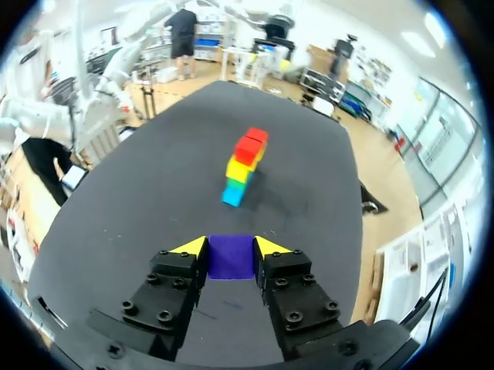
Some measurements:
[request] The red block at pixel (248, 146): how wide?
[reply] Roughly 3 centimetres.
